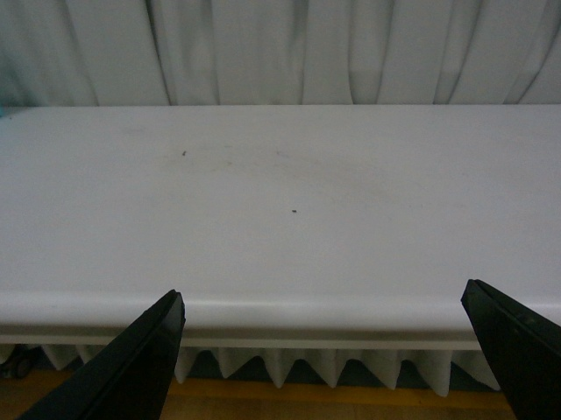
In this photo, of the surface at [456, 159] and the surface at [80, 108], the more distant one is the surface at [80, 108].
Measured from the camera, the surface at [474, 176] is 17 inches away.
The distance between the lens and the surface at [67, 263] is 12 inches.
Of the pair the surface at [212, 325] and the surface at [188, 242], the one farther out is the surface at [188, 242].
